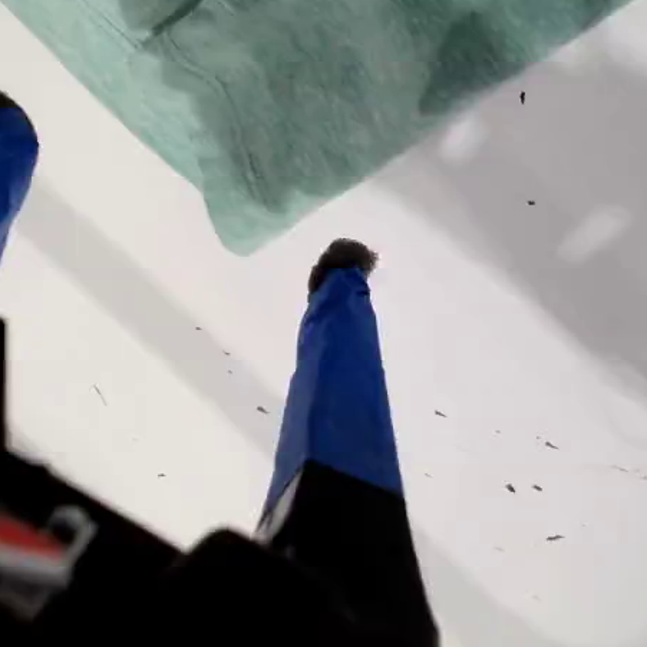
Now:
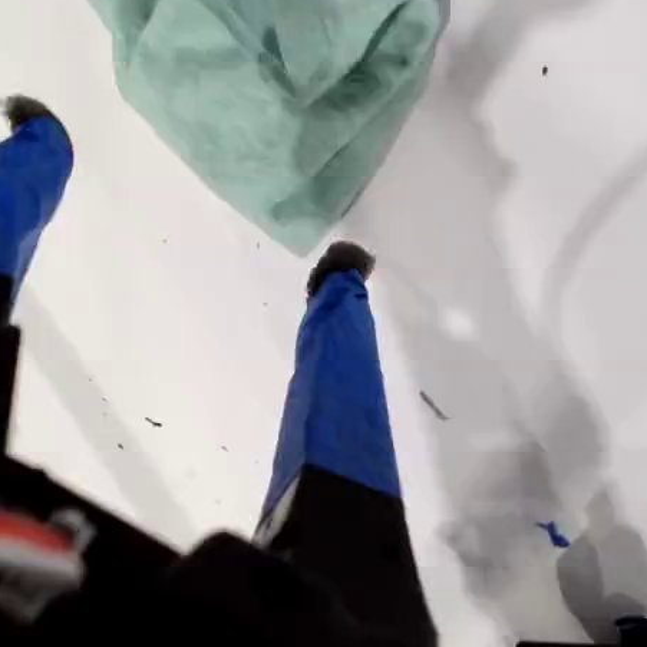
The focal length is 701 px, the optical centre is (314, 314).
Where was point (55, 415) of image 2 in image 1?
[157, 417]
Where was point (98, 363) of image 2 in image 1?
[206, 359]
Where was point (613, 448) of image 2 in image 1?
out of view
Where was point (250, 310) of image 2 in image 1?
[464, 283]
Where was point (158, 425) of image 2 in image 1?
hidden
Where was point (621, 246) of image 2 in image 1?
out of view
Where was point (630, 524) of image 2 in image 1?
out of view
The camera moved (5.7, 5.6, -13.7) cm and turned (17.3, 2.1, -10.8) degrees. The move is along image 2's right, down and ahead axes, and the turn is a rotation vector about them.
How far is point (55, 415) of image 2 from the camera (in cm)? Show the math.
Match in image 1: (157, 417)
Lens distortion: small
With the camera's turn undone = (157, 417) rotated by (-17.3, -2.1, 10.8) degrees = (75, 613)
Shift in y = 613 - 415 = 198 px
Pixels from centre = 613 - 314 = 299 px
Depth = (focal length · move down - pixels from centre · move ahead) / shift = (701 · 5.6 - 299 · (-13.7)) / 198 = (3925.6 - (-4096.3)) / 198 = 8021.9 / 198 = 40.5 cm
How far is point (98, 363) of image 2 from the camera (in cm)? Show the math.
Match in image 1: (206, 359)
Lens distortion: small
With the camera's turn undone = (206, 359) rotated by (-17.3, -2.1, 10.8) degrees = (144, 556)
Shift in y = 556 - 363 = 193 px
Pixels from centre = 556 - 314 = 242 px
Depth = (focal length · move down - pixels from centre · move ahead) / shift = (701 · 5.6 - 242 · (-13.7)) / 193 = (3925.6 - (-3315.4)) / 193 = 7241 / 193 = 37.5 cm
